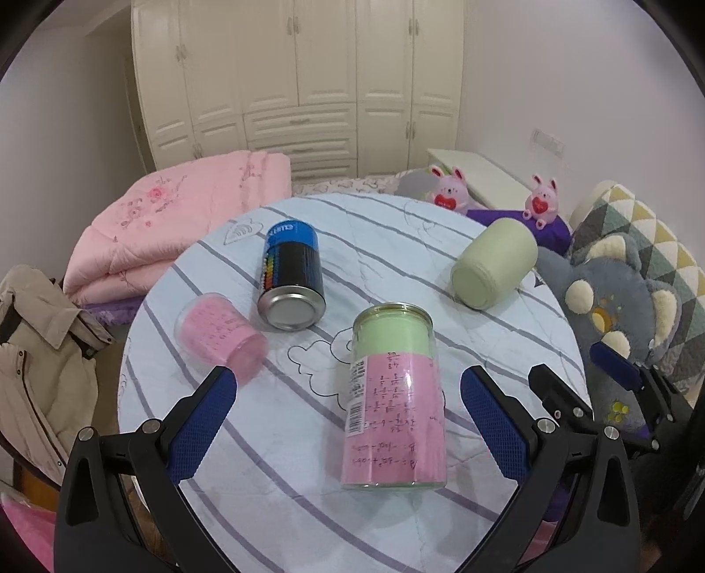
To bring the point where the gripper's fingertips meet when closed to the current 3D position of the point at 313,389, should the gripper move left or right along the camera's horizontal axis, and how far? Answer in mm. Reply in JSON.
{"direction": "left", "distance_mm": 29}

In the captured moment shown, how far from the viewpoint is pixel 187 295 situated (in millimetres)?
301

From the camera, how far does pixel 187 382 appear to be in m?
0.218

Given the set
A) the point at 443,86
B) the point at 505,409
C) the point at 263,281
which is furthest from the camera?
the point at 443,86

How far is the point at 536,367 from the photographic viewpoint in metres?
0.131

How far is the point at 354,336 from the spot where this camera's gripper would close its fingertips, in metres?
0.081

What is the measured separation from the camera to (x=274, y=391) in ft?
0.715

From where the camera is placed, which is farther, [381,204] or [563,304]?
[563,304]

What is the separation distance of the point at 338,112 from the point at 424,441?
1.941m

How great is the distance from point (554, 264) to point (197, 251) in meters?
0.849

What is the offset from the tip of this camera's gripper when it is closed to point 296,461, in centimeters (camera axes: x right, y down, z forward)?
(-3.8, 9.5, 4.4)

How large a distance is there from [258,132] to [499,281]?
74.49 inches

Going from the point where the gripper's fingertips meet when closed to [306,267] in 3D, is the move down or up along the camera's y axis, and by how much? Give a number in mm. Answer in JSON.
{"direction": "up", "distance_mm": 56}

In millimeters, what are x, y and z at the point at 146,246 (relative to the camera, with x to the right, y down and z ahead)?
(-629, -139, 675)

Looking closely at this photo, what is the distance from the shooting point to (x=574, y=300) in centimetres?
53.2

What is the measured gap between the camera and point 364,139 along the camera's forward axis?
173.6cm

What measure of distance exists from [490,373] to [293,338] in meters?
0.193

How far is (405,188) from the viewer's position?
3.948ft

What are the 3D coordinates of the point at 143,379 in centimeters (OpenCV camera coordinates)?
(-21.3, 9.3, 21.4)

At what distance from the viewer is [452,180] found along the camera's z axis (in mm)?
597

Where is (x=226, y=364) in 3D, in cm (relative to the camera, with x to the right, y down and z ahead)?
(-9.3, 5.8, 19.1)

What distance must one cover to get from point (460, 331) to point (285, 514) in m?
0.231

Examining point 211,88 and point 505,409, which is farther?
point 211,88

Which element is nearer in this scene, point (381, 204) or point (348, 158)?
point (381, 204)

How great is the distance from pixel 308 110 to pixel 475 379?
193.1 cm

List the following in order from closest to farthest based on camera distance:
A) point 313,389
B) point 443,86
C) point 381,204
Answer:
point 313,389, point 381,204, point 443,86

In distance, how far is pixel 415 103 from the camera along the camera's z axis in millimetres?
1553
